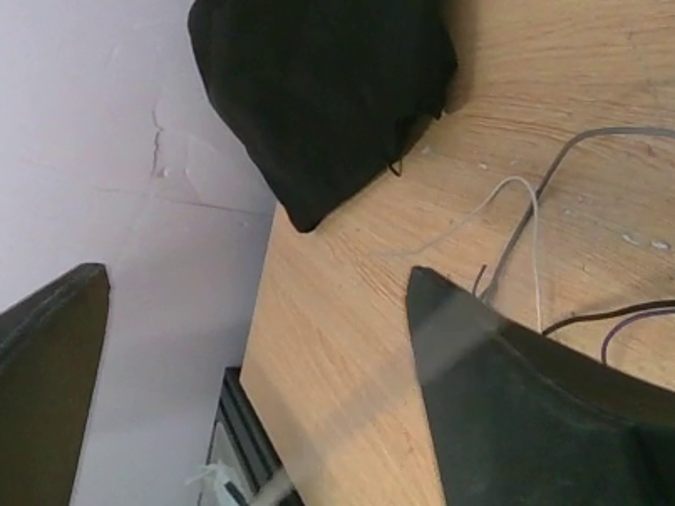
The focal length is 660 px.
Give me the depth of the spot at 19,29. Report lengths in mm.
Around 635 millimeters.

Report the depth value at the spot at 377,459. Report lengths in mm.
469 millimeters, roughly.

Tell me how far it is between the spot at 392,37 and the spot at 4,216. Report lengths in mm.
Close to 482 millimeters.

